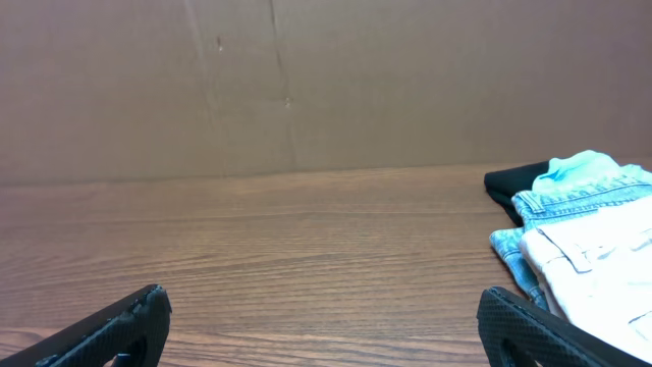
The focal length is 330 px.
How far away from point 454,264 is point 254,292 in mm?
225

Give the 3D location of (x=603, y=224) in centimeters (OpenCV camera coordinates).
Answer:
(27.9, 4.2, 32.5)

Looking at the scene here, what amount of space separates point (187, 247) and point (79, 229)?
0.729 feet

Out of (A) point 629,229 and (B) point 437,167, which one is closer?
(A) point 629,229

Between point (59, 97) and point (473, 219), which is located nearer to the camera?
point (473, 219)

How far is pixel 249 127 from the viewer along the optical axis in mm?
623

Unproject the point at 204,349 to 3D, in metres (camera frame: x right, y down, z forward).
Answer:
(-0.109, 0.153, 0.301)

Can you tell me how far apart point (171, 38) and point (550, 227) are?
62.0cm

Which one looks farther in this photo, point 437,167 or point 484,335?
point 437,167

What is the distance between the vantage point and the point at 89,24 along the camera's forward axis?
1.874 ft

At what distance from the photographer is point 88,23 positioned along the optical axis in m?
0.571

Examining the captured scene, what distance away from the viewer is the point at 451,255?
1.252ft

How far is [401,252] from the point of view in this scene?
1.302 ft

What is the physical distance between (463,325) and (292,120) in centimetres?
43.6

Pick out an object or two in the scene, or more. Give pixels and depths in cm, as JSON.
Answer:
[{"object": "denim shorts", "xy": [571, 204], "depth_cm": 36.1}, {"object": "black garment", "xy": [509, 182], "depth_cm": 45.9}, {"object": "beige shorts", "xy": [601, 259], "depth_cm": 29.9}]

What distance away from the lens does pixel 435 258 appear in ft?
1.250

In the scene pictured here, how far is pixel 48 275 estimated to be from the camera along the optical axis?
1.396 ft

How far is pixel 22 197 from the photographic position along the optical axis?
68.2 cm
